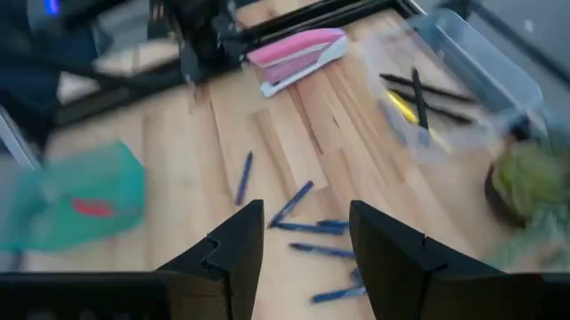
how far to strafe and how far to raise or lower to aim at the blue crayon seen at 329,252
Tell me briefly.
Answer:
0.046 m to the right and 0.170 m down.
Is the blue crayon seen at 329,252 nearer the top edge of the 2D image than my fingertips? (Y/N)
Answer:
N.
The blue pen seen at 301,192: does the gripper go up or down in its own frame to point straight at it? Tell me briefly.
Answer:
It's down.
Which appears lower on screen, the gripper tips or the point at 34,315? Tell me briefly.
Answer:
The point at 34,315 is lower in the frame.
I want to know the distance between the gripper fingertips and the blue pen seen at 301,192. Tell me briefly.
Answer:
Approximately 0.289 m.
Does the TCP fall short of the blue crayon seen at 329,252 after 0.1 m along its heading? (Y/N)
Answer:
Y
